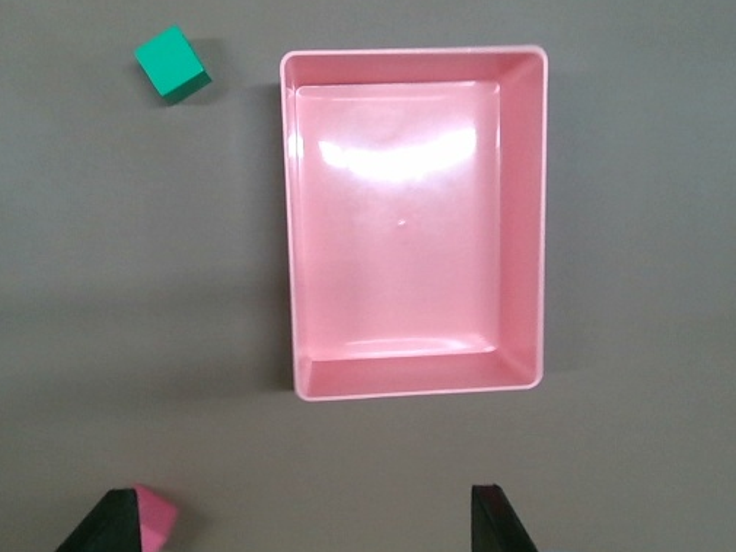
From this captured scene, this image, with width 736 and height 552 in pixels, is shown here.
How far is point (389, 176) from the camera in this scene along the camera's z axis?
612 millimetres

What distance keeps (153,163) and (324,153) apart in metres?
0.179

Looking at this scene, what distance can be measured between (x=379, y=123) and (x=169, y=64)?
216 millimetres

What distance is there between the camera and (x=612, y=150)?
2.076 ft

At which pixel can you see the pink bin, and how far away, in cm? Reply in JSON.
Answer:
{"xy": [411, 375], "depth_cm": 59.3}

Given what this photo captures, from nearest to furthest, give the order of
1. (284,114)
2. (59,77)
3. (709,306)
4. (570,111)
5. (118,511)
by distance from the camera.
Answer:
(118,511), (284,114), (59,77), (570,111), (709,306)

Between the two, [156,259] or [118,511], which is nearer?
[118,511]

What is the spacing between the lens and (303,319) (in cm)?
61.9

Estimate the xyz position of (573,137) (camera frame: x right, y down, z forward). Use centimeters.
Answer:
(22.3, -15.1, 62.6)

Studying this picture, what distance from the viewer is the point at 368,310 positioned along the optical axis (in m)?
0.633

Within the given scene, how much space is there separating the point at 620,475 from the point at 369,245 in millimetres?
421

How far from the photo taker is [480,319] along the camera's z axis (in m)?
0.647

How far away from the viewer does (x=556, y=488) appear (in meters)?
0.689

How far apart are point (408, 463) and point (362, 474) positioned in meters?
0.056

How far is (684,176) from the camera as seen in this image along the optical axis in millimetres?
645

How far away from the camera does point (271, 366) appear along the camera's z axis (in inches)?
24.77

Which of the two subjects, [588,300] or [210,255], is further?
[588,300]

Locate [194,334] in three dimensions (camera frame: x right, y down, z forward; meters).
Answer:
(-0.192, 0.065, 0.614)
